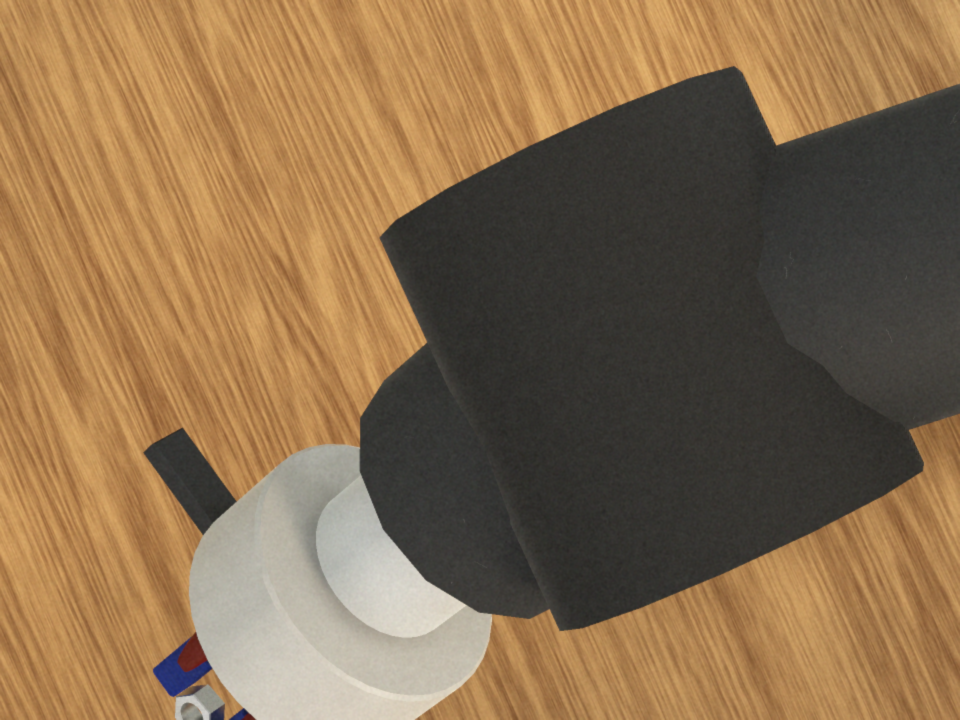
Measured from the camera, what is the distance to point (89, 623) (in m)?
1.045

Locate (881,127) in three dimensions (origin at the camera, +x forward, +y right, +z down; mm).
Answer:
(549, 90, -52)

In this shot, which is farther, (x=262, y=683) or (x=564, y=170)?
(x=262, y=683)

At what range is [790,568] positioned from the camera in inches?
41.23

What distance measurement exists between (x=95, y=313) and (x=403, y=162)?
0.483 ft

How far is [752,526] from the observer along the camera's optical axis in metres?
0.527

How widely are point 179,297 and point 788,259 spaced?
552 millimetres

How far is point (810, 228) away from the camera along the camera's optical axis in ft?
1.762

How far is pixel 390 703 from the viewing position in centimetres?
62.9

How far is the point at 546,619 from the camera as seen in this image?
1046 mm

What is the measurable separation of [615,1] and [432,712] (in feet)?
1.034

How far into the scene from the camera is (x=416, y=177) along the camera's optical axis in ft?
3.457

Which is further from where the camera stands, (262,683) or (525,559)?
(262,683)

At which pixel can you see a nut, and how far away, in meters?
(201, 700), 0.699 meters

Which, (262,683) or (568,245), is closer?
(568,245)

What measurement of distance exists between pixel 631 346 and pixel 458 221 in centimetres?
4.8

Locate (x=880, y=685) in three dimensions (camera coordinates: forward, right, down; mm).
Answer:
(1045, 171, 139)

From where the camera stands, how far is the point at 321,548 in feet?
2.068
